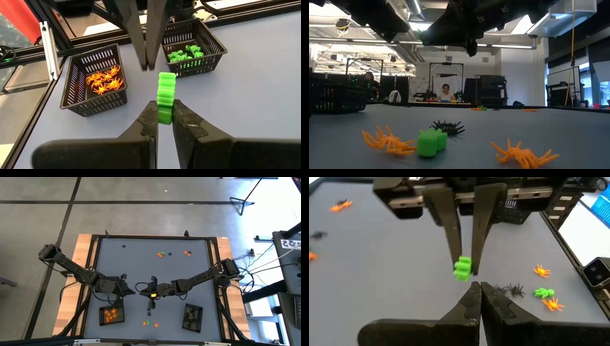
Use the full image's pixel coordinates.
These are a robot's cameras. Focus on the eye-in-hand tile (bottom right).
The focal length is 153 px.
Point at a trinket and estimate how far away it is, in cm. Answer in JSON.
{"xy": [462, 268], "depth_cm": 13.2}
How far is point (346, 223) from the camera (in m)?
0.39
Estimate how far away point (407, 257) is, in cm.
32.6
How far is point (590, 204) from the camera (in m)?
2.17
